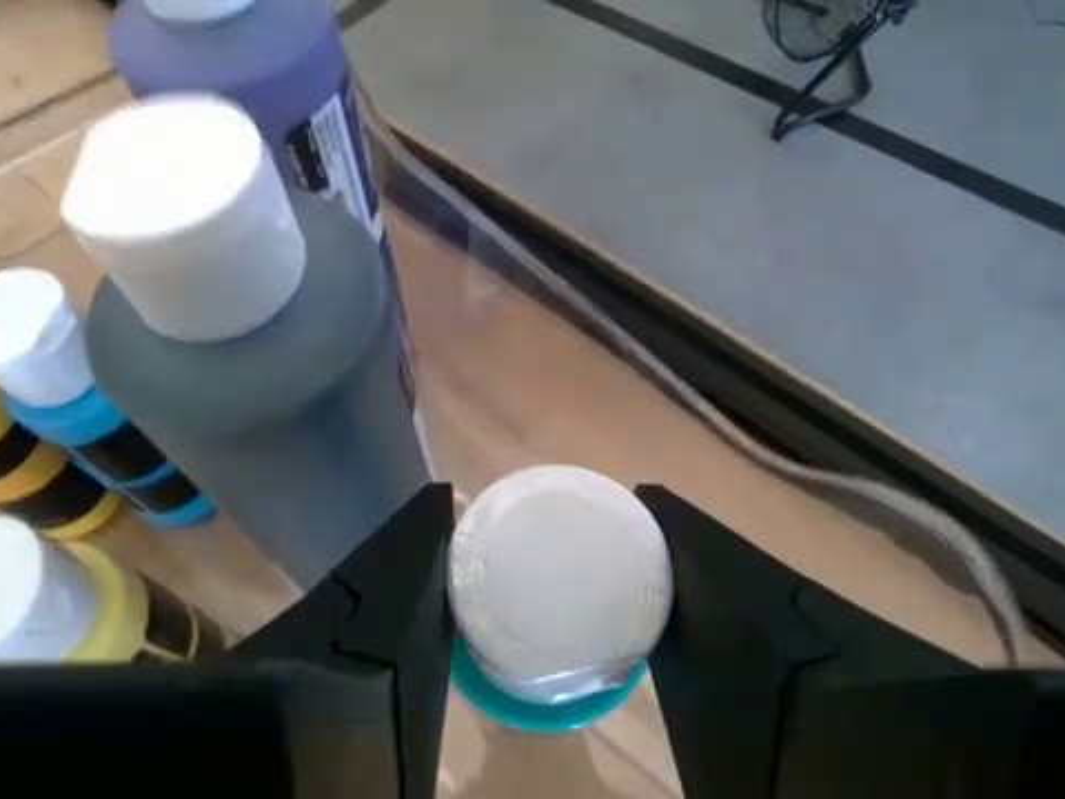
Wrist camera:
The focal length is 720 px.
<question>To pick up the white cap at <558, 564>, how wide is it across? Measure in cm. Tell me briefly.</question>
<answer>I'd say 2.6 centimeters.</answer>
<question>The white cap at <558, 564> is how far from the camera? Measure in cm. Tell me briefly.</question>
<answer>Roughly 8.4 centimeters from the viewpoint.</answer>
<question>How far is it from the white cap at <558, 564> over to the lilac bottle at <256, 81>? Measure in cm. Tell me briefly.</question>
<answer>Estimated: 11.9 centimeters.</answer>
